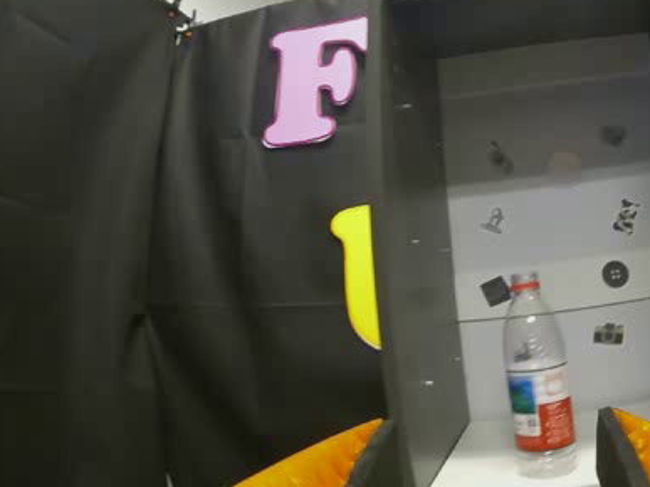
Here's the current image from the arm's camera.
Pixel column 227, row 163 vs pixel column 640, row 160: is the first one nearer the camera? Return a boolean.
false
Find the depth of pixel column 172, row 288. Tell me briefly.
About 1167 millimeters.
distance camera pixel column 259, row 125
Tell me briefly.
Depth: 1149 millimeters.
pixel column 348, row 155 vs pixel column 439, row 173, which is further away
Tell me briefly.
pixel column 348, row 155
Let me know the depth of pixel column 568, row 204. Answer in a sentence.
It's about 687 millimeters away.
